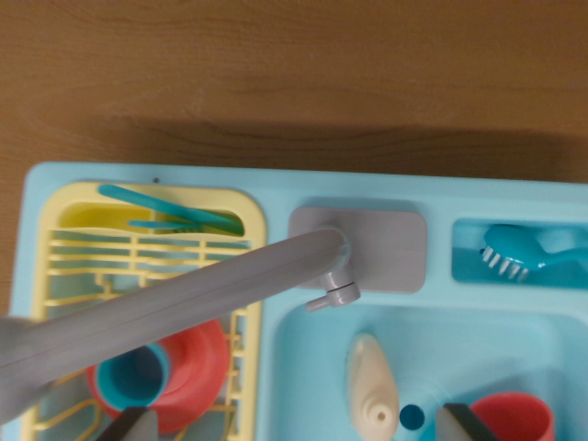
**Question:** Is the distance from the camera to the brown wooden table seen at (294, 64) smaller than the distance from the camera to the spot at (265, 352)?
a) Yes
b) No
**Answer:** b

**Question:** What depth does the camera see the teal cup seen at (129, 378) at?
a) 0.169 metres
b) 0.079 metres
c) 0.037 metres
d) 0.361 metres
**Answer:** d

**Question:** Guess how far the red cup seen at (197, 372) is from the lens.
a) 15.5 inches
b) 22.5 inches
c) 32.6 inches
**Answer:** a

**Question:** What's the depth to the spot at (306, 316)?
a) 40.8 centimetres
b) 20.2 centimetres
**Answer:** a

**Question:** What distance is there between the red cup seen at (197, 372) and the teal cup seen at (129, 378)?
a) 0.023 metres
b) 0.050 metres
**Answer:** b

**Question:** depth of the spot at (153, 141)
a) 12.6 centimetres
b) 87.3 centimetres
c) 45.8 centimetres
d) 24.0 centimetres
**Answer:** c

